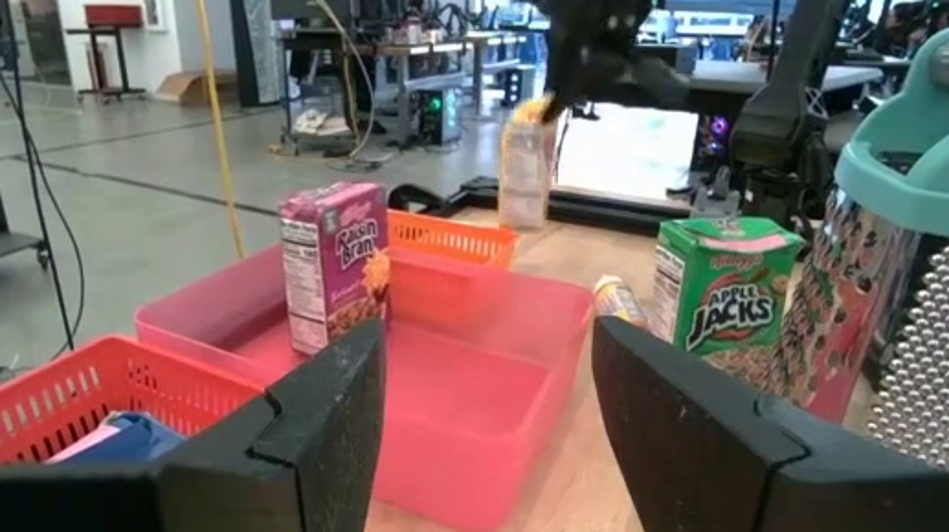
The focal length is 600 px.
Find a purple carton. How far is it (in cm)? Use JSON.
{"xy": [334, 265], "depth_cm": 40.2}
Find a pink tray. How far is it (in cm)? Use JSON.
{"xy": [461, 393], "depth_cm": 40.5}
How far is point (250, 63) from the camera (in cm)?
549.7
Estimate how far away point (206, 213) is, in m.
3.172
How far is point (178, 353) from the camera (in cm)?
34.6
